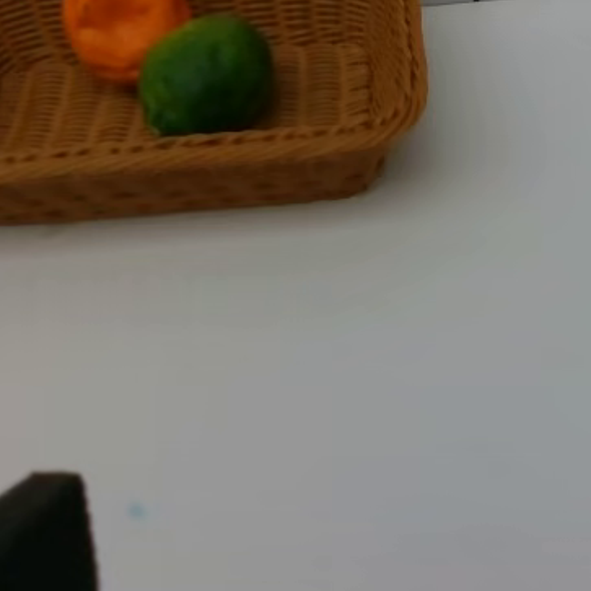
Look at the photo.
How far should I advance the hand so its fingertips are level with the tan basket at pixel [13, 183]?
=> 36.3 centimetres
Operator check: the tan basket at pixel [13, 183] left or right of TCP?
=> Left
